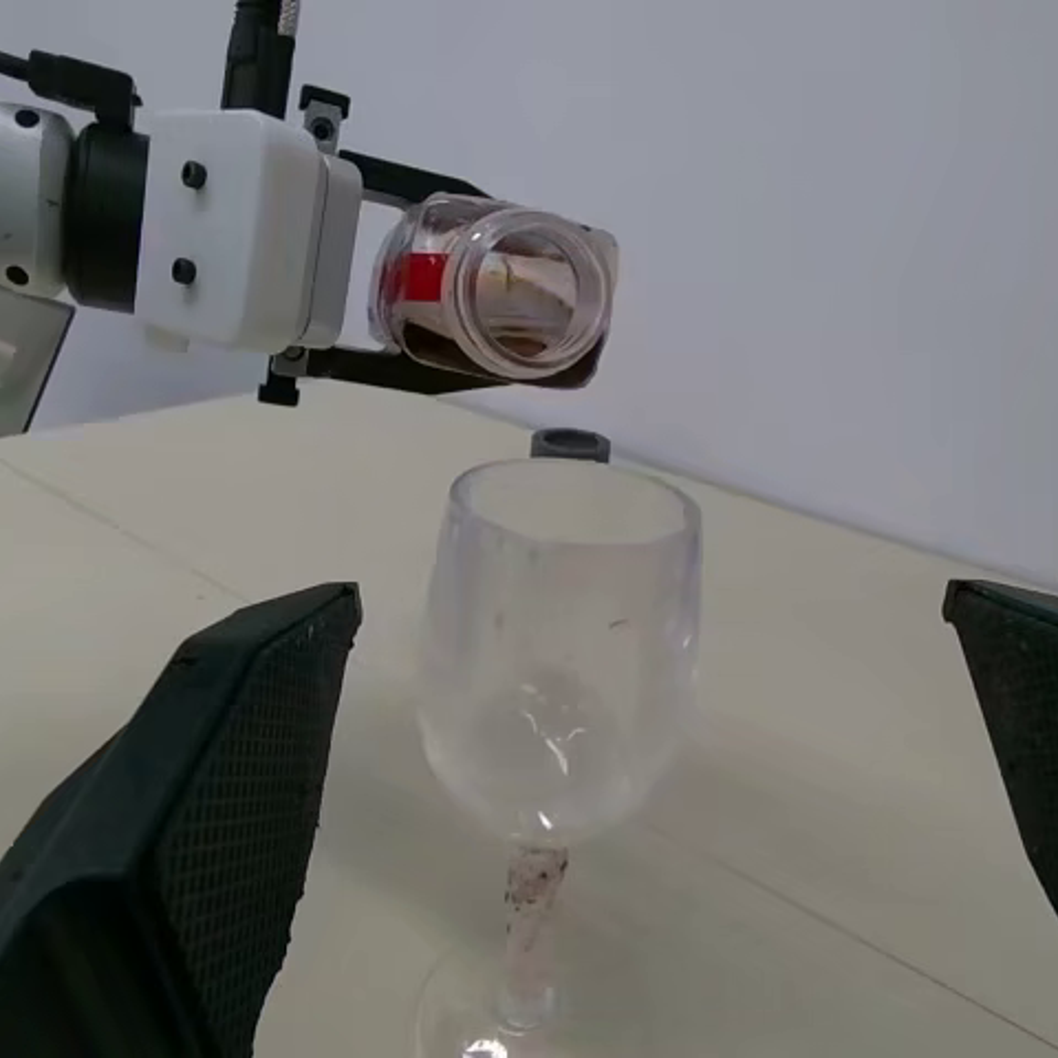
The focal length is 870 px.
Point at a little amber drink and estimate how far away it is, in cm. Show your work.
Location: (450, 344)
Edge pixels: (377, 261), (608, 319)
Apparent span = sqrt((608 - 377)^2 + (319 - 261)^2) = 238 px
Real span: about 5.9 cm
Distance = focal length * real span / apparent span = 870 * 5.9 / 238 = 21.6 cm
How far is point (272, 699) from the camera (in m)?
0.07
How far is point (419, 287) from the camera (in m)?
0.20
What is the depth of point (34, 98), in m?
0.21
